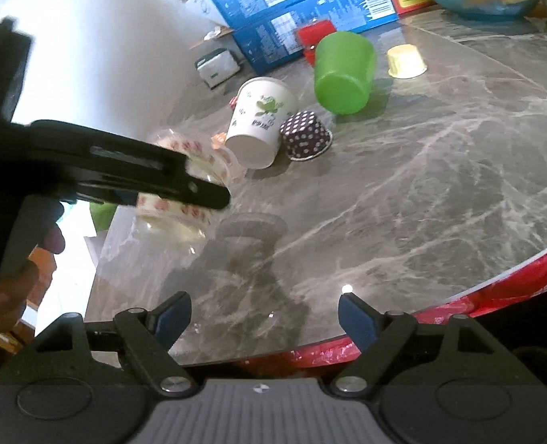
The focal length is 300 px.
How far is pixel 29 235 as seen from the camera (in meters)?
0.117

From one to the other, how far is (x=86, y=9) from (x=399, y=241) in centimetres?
91.5

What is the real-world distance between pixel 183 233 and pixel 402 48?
1.041 ft

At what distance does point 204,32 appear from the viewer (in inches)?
26.21

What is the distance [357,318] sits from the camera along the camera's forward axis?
0.106m

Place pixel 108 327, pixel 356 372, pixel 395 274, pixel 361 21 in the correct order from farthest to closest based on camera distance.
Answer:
1. pixel 361 21
2. pixel 395 274
3. pixel 108 327
4. pixel 356 372

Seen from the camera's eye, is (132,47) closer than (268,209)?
No

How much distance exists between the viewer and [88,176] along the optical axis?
12.4cm

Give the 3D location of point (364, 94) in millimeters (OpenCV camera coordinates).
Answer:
(90, -125, 266)

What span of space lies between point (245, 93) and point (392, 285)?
0.239 metres

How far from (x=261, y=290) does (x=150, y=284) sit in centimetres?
13.3

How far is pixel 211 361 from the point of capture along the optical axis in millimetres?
189

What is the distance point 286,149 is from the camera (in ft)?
0.951

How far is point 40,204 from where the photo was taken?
122 mm

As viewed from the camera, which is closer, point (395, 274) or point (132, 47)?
point (395, 274)

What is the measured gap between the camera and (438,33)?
33.9 centimetres

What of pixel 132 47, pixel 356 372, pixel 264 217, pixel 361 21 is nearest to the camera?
pixel 356 372

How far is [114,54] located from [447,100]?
824mm

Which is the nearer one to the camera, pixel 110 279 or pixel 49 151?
pixel 49 151

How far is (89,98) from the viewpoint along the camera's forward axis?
0.733m

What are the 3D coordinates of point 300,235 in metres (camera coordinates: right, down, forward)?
(0.021, 0.010, 0.224)

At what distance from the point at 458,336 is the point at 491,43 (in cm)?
41.0

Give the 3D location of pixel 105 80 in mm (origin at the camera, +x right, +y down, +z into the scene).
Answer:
(-488, -417, 707)
